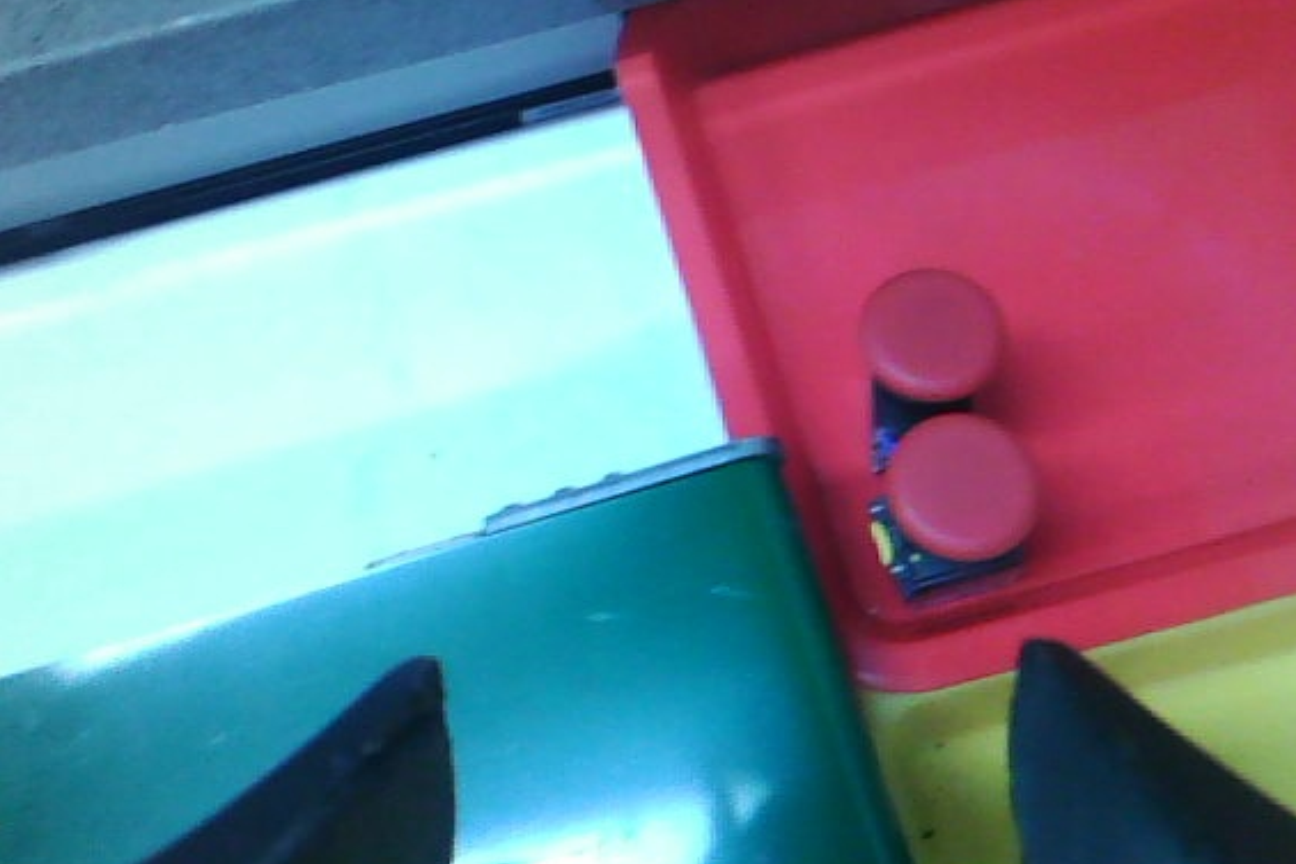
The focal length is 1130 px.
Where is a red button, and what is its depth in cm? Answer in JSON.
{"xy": [962, 477], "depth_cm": 27.6}
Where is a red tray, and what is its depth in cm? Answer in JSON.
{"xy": [1191, 156], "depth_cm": 38.7}
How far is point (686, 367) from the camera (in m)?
0.380
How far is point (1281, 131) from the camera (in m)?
0.386
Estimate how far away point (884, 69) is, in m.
0.410
